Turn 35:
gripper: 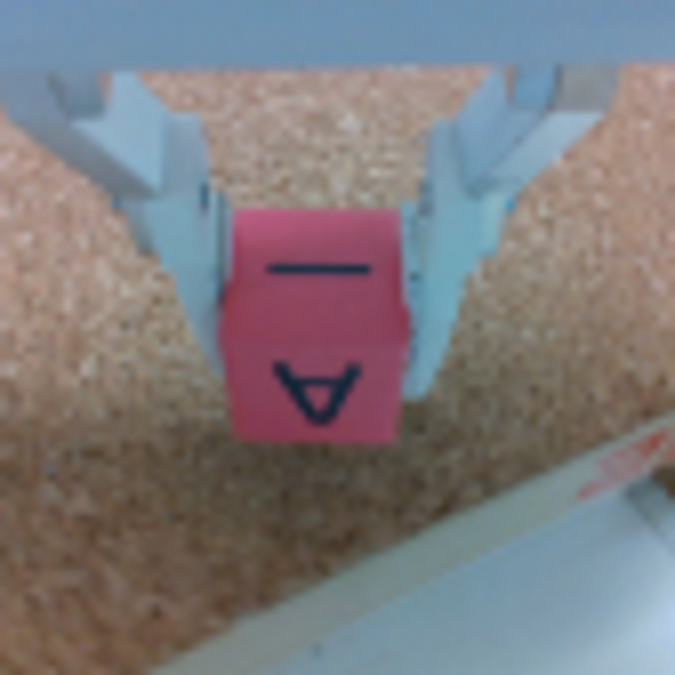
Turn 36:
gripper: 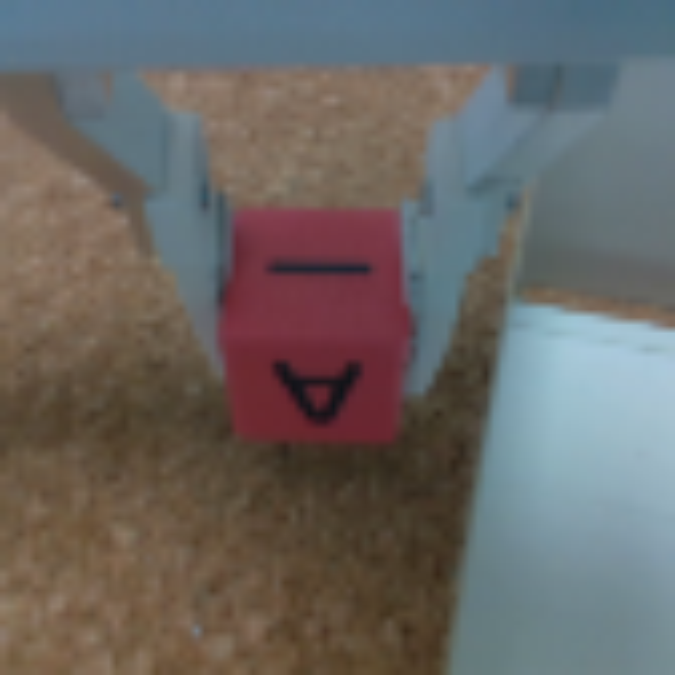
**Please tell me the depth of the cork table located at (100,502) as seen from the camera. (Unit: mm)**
193

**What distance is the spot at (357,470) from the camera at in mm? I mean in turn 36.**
198

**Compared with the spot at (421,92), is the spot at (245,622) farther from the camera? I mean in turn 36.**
No

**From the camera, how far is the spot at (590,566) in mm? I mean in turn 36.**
311

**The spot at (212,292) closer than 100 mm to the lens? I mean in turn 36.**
No

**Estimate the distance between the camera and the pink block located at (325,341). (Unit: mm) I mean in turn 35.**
165

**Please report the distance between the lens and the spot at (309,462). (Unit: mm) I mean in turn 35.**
201

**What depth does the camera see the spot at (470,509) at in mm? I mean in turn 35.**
196

